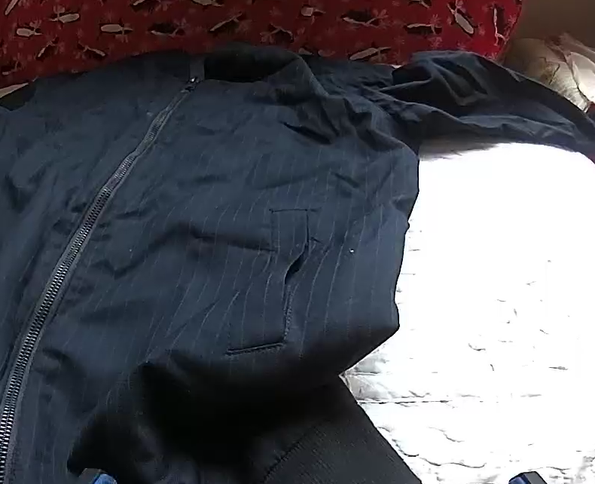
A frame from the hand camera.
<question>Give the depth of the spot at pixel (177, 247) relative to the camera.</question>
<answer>Its depth is about 27 cm.</answer>
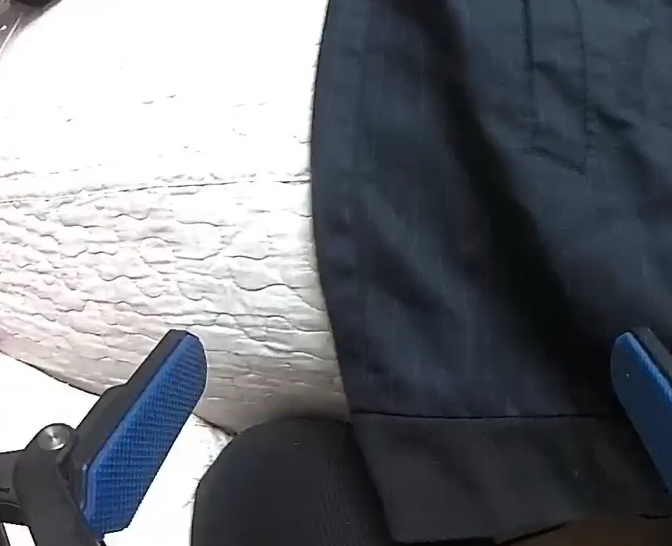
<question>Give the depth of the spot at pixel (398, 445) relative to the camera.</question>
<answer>Its depth is about 16 cm.</answer>
